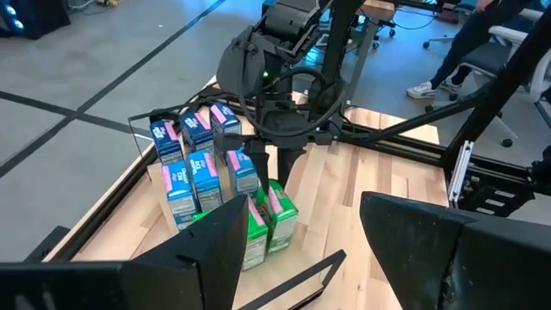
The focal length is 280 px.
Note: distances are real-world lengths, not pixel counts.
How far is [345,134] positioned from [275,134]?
1.633 feet

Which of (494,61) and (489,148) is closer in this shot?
(494,61)

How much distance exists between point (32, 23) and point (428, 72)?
4022 mm

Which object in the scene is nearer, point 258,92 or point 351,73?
point 258,92

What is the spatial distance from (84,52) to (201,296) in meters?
3.260

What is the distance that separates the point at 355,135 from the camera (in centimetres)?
83.5

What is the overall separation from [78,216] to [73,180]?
0.269m

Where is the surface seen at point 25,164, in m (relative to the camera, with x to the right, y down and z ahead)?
(-1.499, 0.044, 1.634)

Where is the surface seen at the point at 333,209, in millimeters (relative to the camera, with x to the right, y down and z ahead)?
(133, 125, 669)

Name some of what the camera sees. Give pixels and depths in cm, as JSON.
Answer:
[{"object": "blue boxes", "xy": [194, 168], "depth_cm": 48.0}]

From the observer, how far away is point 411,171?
2.566ft

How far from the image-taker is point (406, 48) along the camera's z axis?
3529 mm

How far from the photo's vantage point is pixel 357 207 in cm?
68.0

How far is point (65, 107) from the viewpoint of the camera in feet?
6.626

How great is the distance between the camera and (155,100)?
7.284ft

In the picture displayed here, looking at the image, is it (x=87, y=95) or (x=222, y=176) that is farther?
(x=87, y=95)

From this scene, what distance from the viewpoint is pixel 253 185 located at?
0.508m

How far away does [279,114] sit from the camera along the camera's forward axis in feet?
1.337
